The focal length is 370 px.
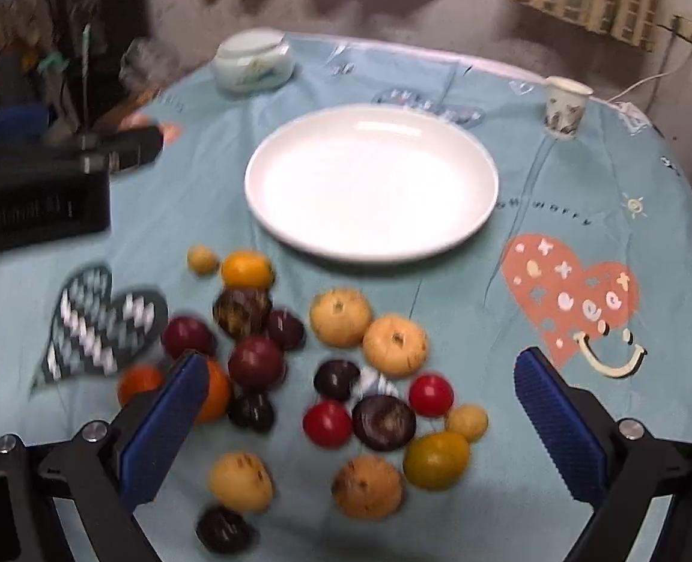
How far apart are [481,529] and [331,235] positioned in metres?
0.271

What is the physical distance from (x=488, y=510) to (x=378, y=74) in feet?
2.036

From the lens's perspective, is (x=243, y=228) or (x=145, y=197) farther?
(x=145, y=197)

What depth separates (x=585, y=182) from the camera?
1.261ft

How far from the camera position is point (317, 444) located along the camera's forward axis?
0.722ft

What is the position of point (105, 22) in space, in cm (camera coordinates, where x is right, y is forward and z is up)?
(-104.8, 101.7, 105.0)

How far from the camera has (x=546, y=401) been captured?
3.44 inches

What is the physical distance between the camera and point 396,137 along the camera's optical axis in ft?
1.381

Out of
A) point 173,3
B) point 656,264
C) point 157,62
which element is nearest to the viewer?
point 656,264

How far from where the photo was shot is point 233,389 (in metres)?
0.247

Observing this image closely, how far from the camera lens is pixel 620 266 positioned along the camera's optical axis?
304mm

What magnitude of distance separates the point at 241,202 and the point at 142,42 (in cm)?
107.2

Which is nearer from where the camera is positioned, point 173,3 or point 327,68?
point 327,68

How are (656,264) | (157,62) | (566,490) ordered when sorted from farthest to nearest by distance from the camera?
(157,62) → (656,264) → (566,490)

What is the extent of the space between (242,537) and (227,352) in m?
0.140

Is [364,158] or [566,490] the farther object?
[364,158]

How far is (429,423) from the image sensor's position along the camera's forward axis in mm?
239

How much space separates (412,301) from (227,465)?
187 mm

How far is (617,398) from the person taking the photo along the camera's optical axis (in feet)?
0.758

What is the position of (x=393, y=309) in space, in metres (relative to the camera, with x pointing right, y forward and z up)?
(0.037, 0.292, -0.023)

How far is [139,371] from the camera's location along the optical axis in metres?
0.223

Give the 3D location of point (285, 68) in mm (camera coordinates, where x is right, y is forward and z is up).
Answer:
(-101, 513, 337)

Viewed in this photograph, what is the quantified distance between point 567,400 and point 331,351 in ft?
0.679
